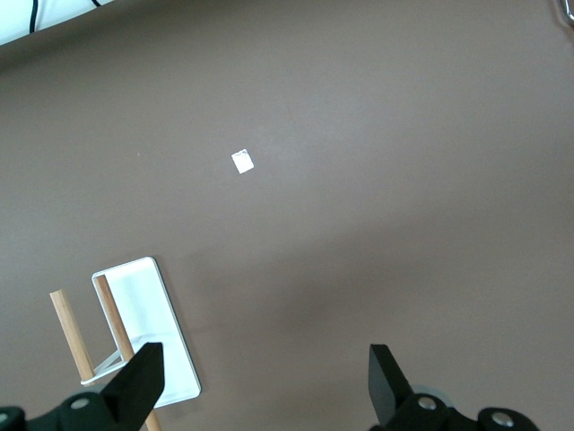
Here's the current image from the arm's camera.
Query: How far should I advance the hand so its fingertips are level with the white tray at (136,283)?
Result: 37.3 cm
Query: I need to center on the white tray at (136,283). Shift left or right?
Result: Left
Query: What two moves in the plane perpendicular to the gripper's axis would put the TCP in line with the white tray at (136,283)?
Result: 23.0 cm left, 7.1 cm down
